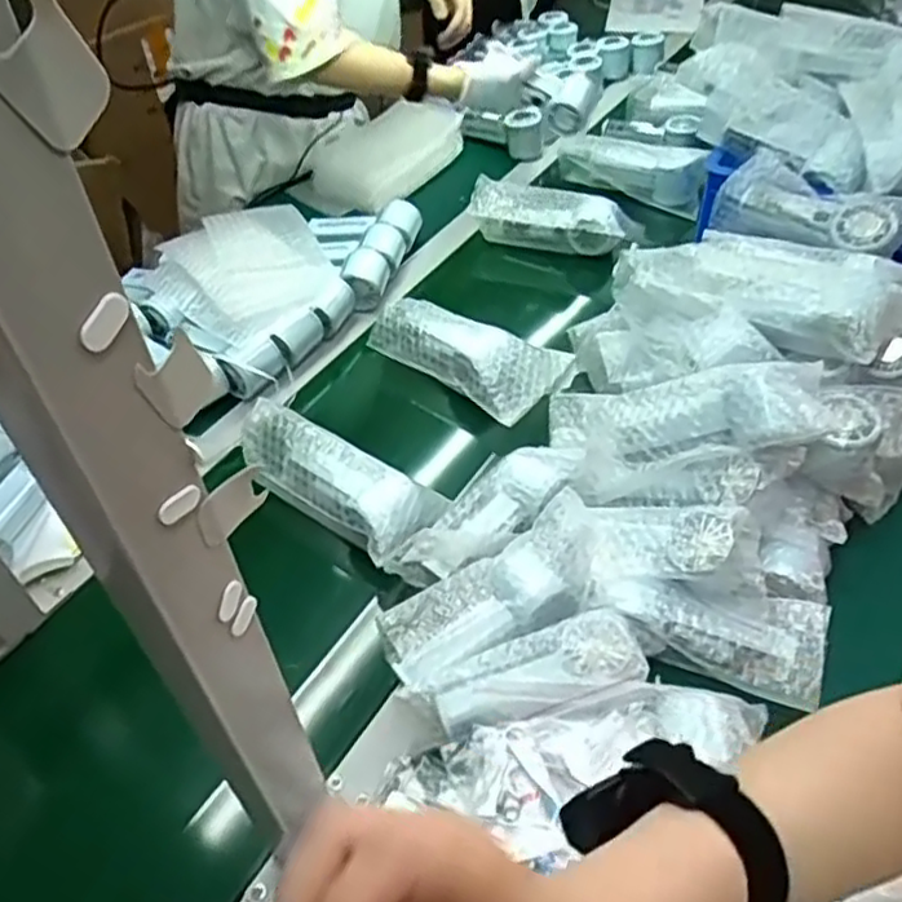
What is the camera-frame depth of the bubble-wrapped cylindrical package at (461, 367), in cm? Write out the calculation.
Edge pixels: (372, 326), (550, 393)
Actual size parallel to the image plane: about 21.1 cm
Size in pixels = sqrt((550 - 372)^2 + (393 - 326)^2) = 190 px
Focal length: about 790 px
Distance from the camera = focal length * actual size / size in pixels = 790 * 21.1 / 190 = 87.7 cm
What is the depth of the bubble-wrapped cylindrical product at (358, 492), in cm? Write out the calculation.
Edge pixels: (247, 415), (435, 522)
Actual size parallel to the image plane: about 20.3 cm
Size in pixels = sqrt((435 - 247)^2 + (522 - 415)^2) = 216 px
Distance from the camera = focal length * actual size / size in pixels = 790 * 20.3 / 216 = 74.2 cm
